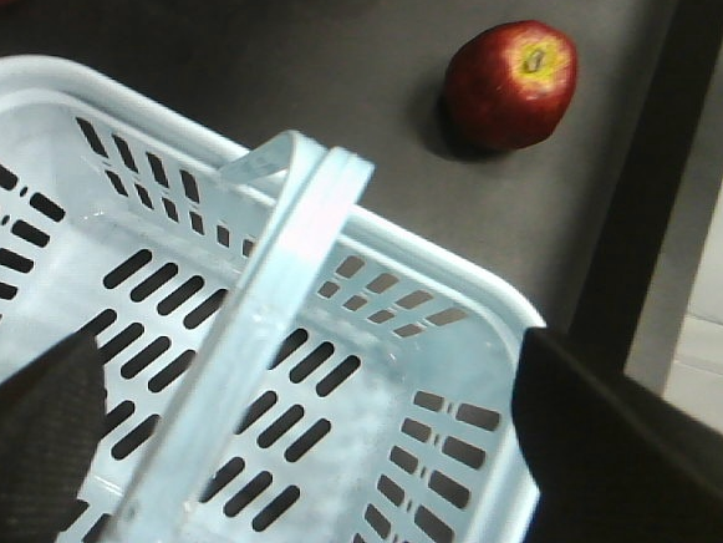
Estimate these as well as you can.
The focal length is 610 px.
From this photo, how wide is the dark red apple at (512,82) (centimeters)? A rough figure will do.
8
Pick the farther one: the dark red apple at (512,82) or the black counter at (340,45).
black counter
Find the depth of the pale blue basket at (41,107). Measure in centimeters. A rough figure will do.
26
